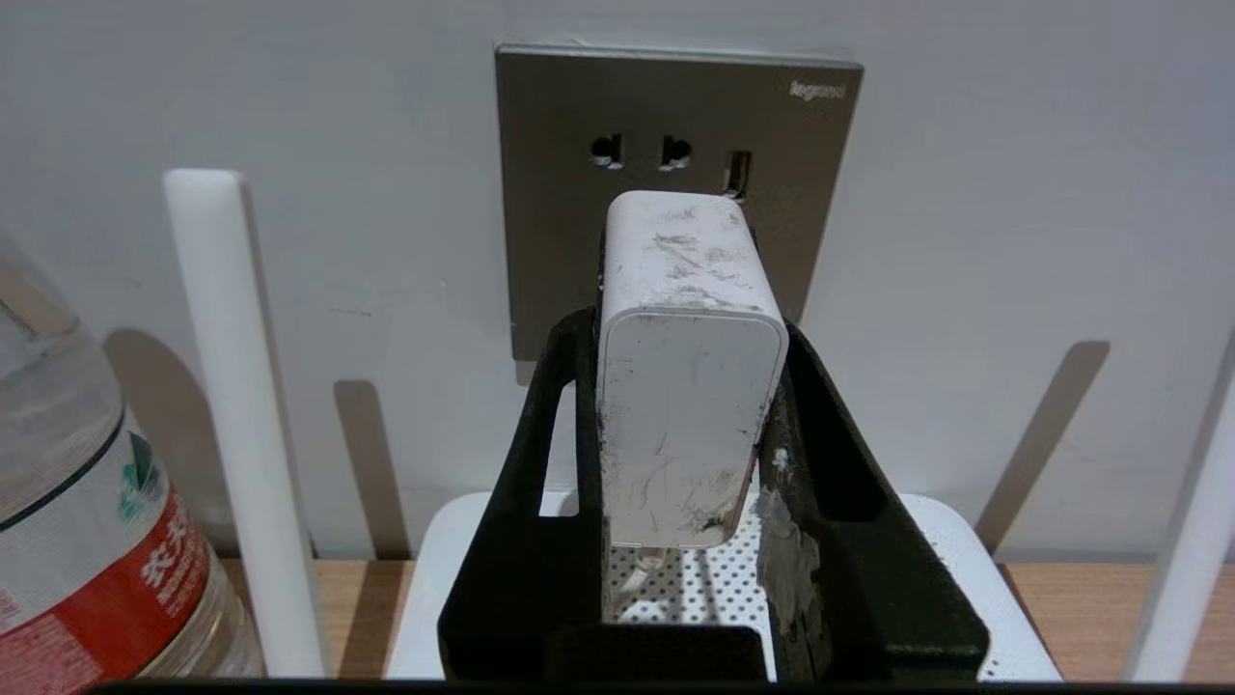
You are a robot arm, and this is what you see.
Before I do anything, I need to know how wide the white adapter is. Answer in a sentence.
The true width of the white adapter is 2.9 centimetres.
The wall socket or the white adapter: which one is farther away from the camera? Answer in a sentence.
Measured from the camera, the farther of the wall socket and the white adapter is the wall socket.
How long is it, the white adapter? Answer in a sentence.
Based on the photo, the length of the white adapter is estimated at 6.9 centimetres.
